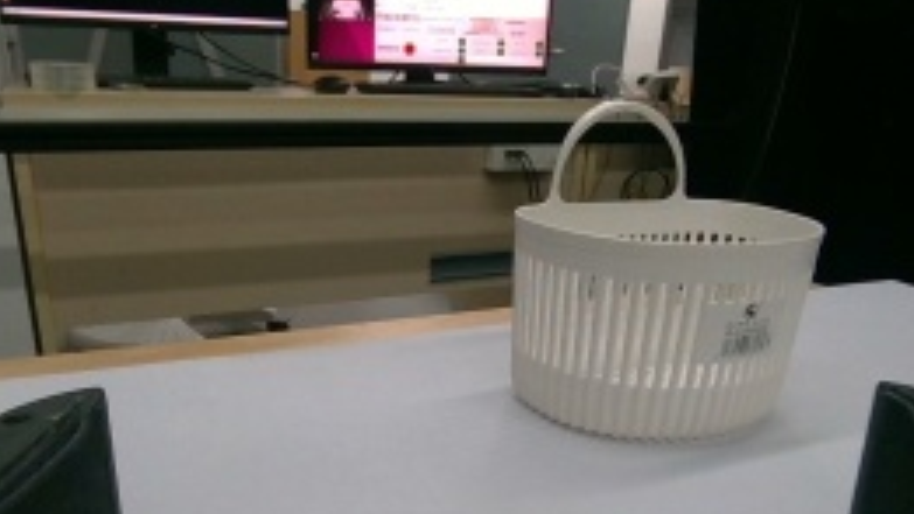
width of the basket?
1: 5.2 cm
2: 14.1 cm
3: 8.5 cm

2

So how far away from us is the basket in this picture?
1: 23.3 cm
2: 33.8 cm

2

